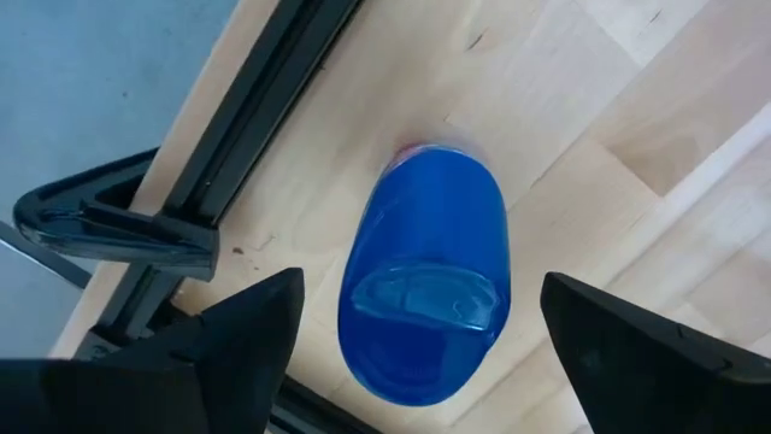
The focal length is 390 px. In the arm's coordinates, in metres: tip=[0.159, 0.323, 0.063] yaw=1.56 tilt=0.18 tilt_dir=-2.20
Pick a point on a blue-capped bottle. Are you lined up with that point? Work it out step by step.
Blue-capped bottle: at (424, 287)
Where the gripper would land: (425, 288)
Offset right in the picture ≈ 0.001 m
Offset up in the picture ≈ 0.010 m
Picture right, in the arm's axes = (cos(yaw), sin(yaw)) = (cos(1.56), sin(1.56)) = (0.011, 1.000)
Picture up, in the arm's axes = (-sin(yaw), cos(yaw)) = (-1.000, 0.011)
Move = offset right × picture right + offset up × picture up = 0.001 × (0.011, 1.000) + 0.010 × (-1.000, 0.011) = (-0.010, 0.001) m
New position = tip + move = (0.159, 0.323) + (-0.010, 0.001) = (0.149, 0.324) m
Distance to move = √((-0.010)² + 0.001²) = 0.010 m
Lined up (within 0.02 m)? 0.010 < 0.02, so yes
